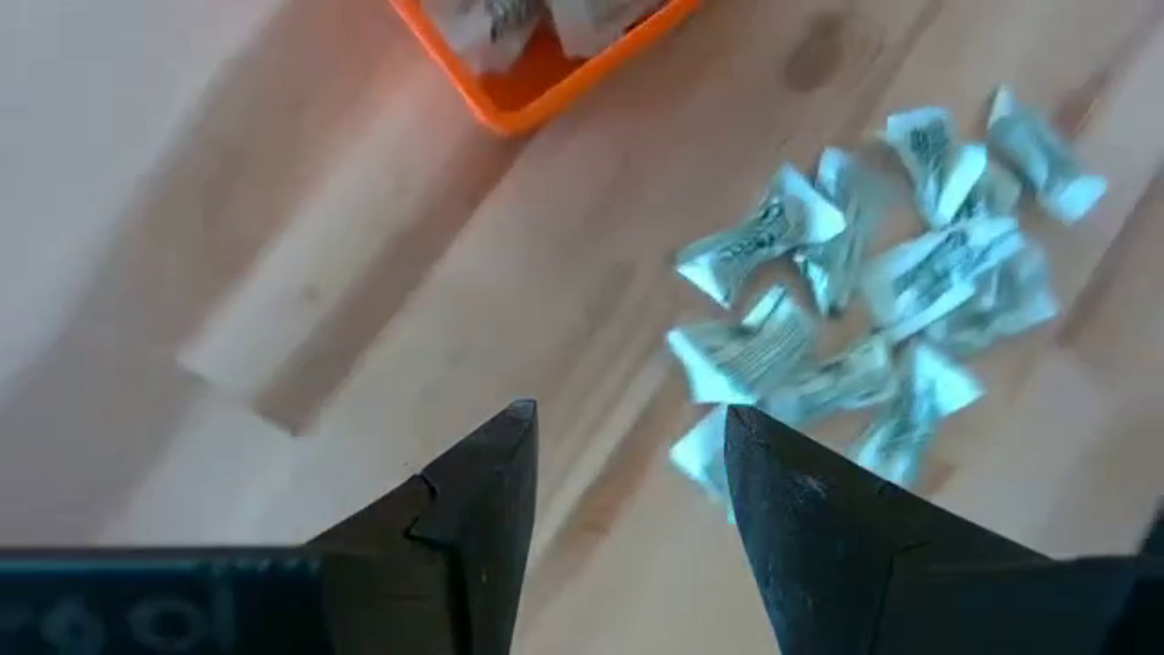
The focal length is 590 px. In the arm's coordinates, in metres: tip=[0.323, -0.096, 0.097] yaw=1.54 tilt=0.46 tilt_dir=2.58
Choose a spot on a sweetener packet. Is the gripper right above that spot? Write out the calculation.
Sweetener packet: at (741, 357)
Spot straight below the gripper: (548, 399)
Gap right in the picture ≈ 0.067 m
Gap up in the picture ≈ 0.014 m
Picture right, in the arm's axes = (cos(yaw), sin(yaw)) = (cos(1.54), sin(1.54)) = (0.031, 1.000)
Picture up, in the arm's axes = (-sin(yaw), cos(yaw)) = (-1.000, 0.031)
Move = gap right × picture right + gap up × picture up = 0.067 × (0.031, 1.000) + 0.014 × (-1.000, 0.031) = (-0.012, 0.067) m
Target = tip + move = (0.323, -0.096) + (-0.012, 0.067) = (0.311, -0.029) m
Distance to move = √((-0.012)² + 0.067²) = 0.068 m
Lined up (within 0.02 m)? 0.068 ≥ 0.02, so no
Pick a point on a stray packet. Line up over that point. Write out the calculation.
Stray packet: at (1068, 190)
Spot straight below the gripper: (548, 399)
Gap right in the picture ≈ 0.214 m
Gap up in the picture ≈ 0.083 m
Picture right, in the arm's axes = (cos(yaw), sin(yaw)) = (cos(1.54), sin(1.54)) = (0.031, 1.000)
Picture up, in the arm's axes = (-sin(yaw), cos(yaw)) = (-1.000, 0.031)
Move = gap right × picture right + gap up × picture up = 0.214 × (0.031, 1.000) + 0.083 × (-1.000, 0.031) = (-0.076, 0.217) m
Target = tip + move = (0.323, -0.096) + (-0.076, 0.217) = (0.247, 0.121) m
Distance to move = √((-0.076)² + 0.217²) = 0.230 m
Already lined up (within 0.02 m)? 0.230 ≥ 0.02, so no
